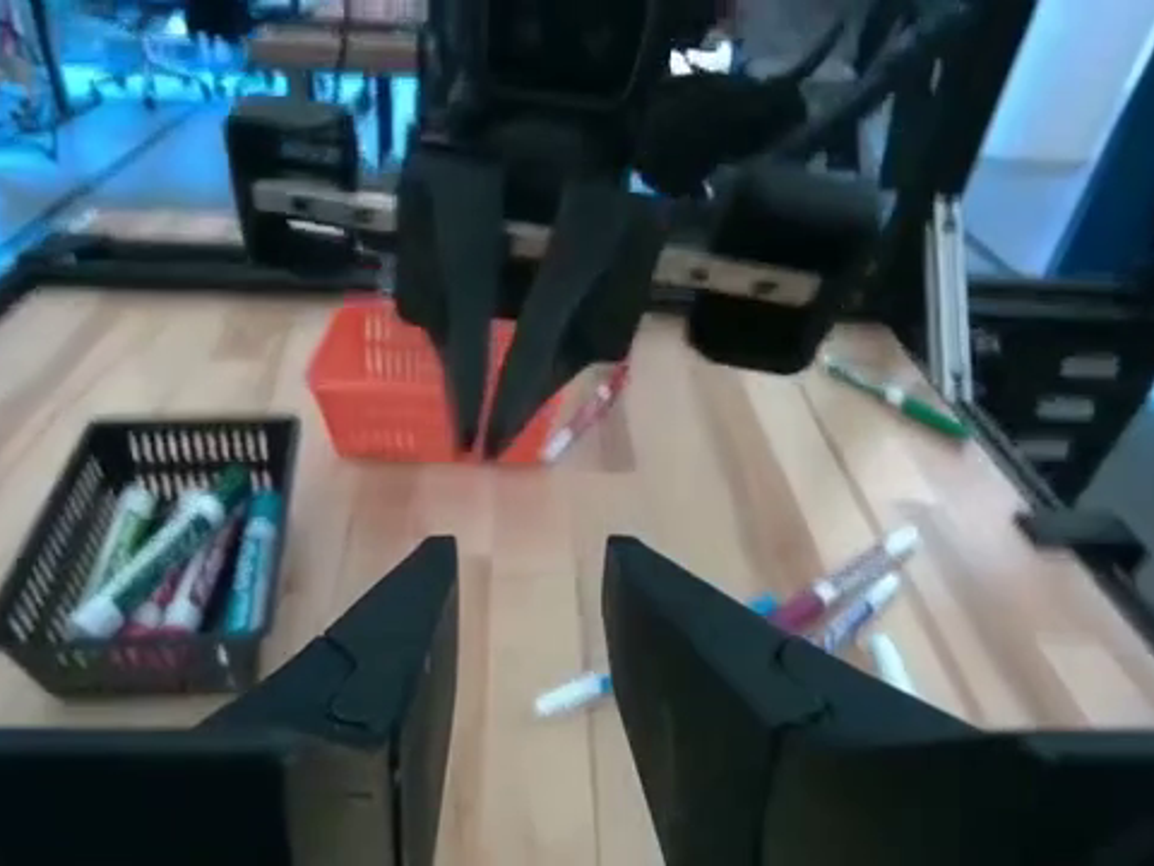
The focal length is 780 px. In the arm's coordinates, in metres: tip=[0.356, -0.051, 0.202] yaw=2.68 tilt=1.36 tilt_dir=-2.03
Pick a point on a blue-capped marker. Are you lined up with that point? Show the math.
Blue-capped marker: at (568, 698)
Going straight down, the gripper lands: below the picture
Offset right in the picture ~ 0.031 m
Offset up in the picture ~ 0.143 m
Picture right, in the arm's axes = (cos(yaw), sin(yaw)) = (cos(2.68), sin(2.68)) = (-0.895, 0.445)
Picture up, in the arm's axes = (-sin(yaw), cos(yaw)) = (-0.445, -0.895)
Move = offset right * picture right + offset up * picture up = 0.031 * (-0.895, 0.445) + 0.143 * (-0.445, -0.895) = (-0.091, -0.114) m
New position = tip + move = (0.356, -0.051) + (-0.091, -0.114) = (0.265, -0.165) m
Length of the move = sqrt((-0.091)**2 + (-0.114)**2) = 0.146 m
Lined up (within 0.02 m)? 0.146 >= 0.02, so no
